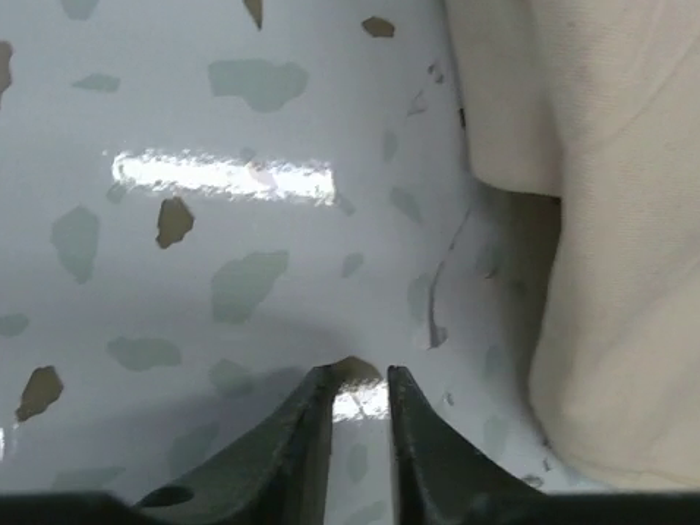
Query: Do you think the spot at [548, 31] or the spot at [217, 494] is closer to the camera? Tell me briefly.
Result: The spot at [217, 494].
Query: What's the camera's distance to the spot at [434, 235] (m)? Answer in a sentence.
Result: I'd estimate 0.173 metres.
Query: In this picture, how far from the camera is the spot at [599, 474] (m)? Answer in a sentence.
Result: It's roughly 0.193 metres from the lens.
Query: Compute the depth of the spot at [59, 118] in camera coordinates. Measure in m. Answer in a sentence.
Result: Its depth is about 0.133 metres.
